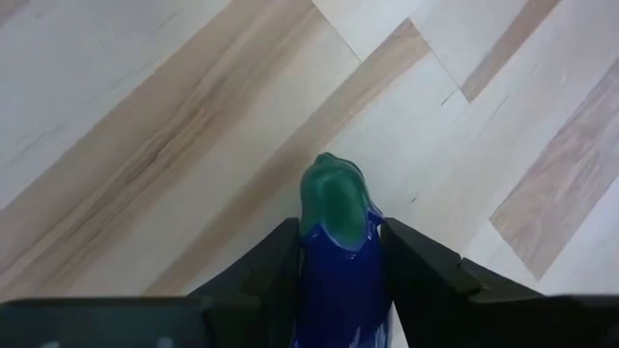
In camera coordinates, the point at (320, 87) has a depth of 10.3 cm.
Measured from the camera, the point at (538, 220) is 13.8 cm away.
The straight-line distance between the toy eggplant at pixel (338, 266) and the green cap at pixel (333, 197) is 1.8 cm.
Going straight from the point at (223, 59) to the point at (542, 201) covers 14.3 cm.
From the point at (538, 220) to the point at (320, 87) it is 11.4 cm.
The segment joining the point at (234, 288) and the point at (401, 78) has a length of 8.9 cm.
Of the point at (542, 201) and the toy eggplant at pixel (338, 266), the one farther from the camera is the point at (542, 201).
